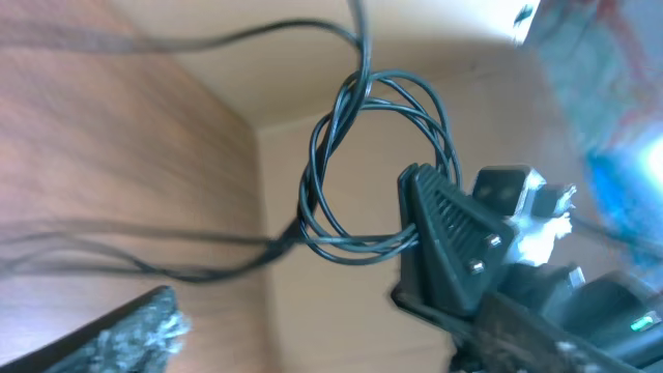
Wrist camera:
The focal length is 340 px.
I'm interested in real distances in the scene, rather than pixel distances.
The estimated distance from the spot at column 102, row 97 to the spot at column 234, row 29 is 27.8 centimeters.
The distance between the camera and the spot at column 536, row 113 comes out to 82.6 centimeters.
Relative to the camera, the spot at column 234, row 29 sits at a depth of 65.1 centimeters.
